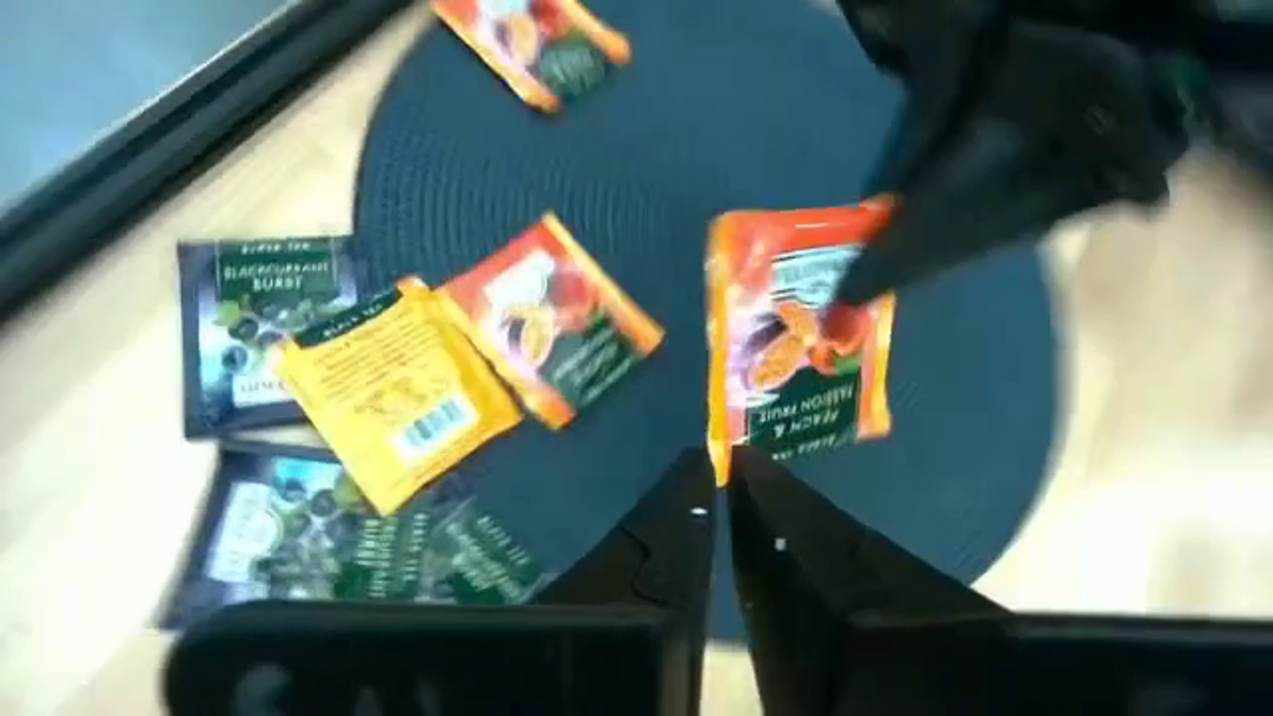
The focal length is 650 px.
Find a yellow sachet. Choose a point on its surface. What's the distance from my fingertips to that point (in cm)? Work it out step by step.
Where the fingertips would meet: pixel (702, 476), depth ≈ 11.0 cm
Yellow sachet: pixel (394, 388), depth ≈ 24.5 cm
Ahead = object depth - fingertip depth = 24.5 - 11.0 = 13.5 cm
Right of the fingertips ≈ -10.4 cm
Down from the fingertips ≈ -1.0 cm
Straight-line distance = √(ahead² + right² + down²) = √(13.5² + (-10.4)² + (-1.0)²) = 17.1 cm
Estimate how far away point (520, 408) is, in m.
0.26
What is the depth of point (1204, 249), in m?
0.45
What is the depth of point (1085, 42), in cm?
13.9
